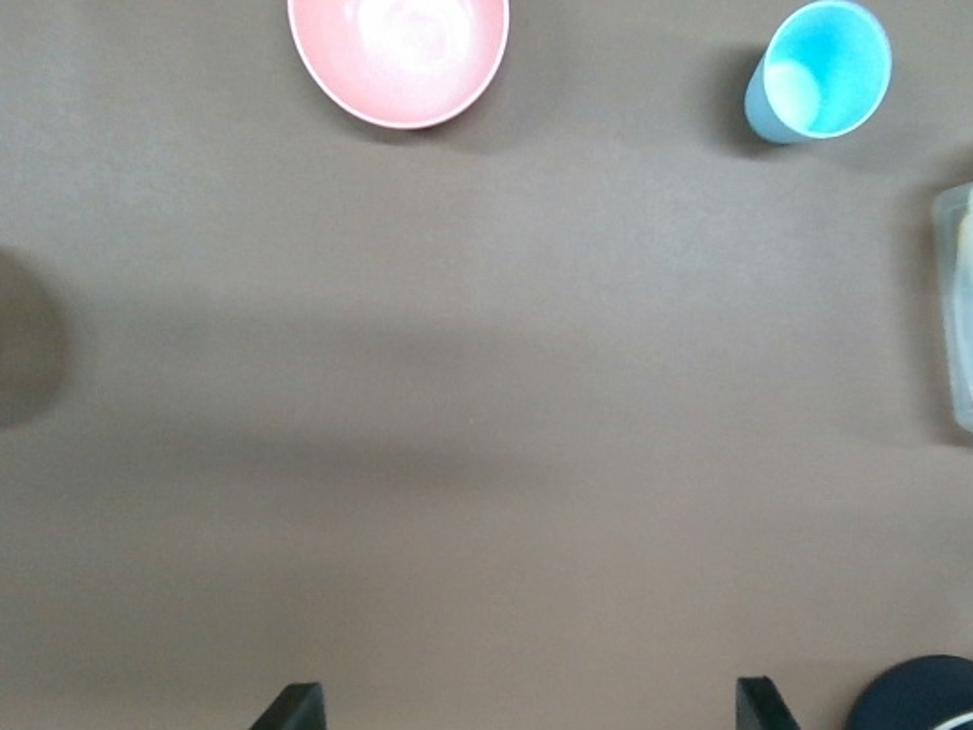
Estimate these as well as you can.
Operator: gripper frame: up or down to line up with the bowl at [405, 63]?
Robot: Up
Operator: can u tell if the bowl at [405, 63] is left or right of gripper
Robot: Left
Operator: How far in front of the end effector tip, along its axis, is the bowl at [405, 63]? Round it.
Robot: About 34 centimetres
